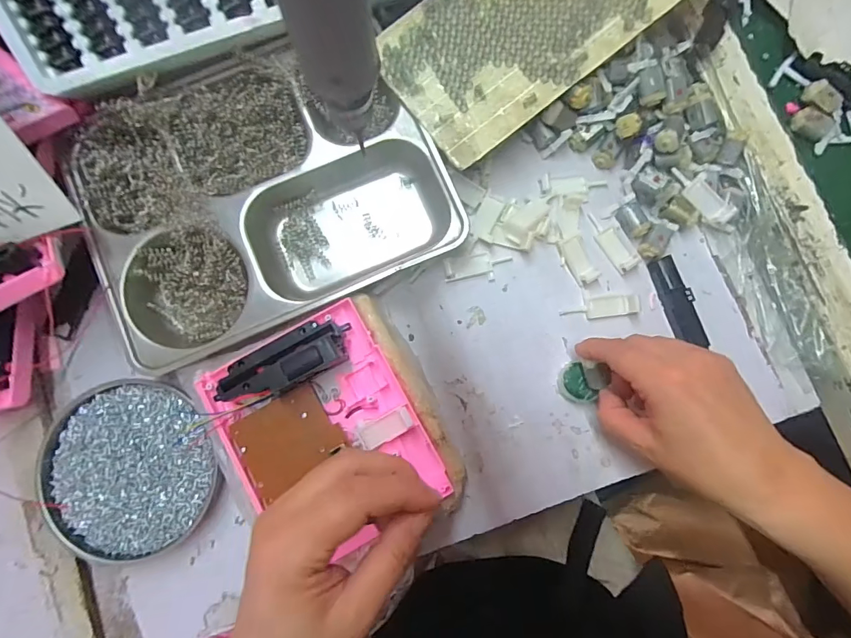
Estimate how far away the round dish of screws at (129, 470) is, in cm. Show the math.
Endpoints: (37, 473), (222, 472)
True size ≈ 14.3 cm
Size in pixels = √((222 − 37)² + (473 − 472)²) = 185 px
Focal length ≈ 440 px
Depth = focal length × true size / size in pixels = 440 × 14.3 / 185 = 34.0 cm
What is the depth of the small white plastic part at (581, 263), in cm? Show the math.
Endpoints: (566, 238), (590, 284)
True size ≈ 4.3 cm
Size in pixels = √((590 − 566)² + (284 − 238)²) = 52 px
Depth = focal length × true size / size in pixels = 440 × 4.3 / 52 = 36.4 cm
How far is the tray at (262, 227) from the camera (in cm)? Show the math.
Endpoints: (92, 259), (418, 121)
True size ≈ 29.3 cm
Size in pixels = √((418 − 92)² + (259 − 121)²) = 354 px
Depth = focal length × true size / size in pixels = 440 × 29.3 / 354 = 36.4 cm
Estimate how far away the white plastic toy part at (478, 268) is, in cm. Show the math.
Endpoints: (444, 269), (512, 260)
True size ≈ 5.8 cm
Size in pixels = √((512 − 444)² + (269 − 260)²) = 69 px
Depth = focal length × true size / size in pixels = 440 × 5.8 / 69 = 37.0 cm
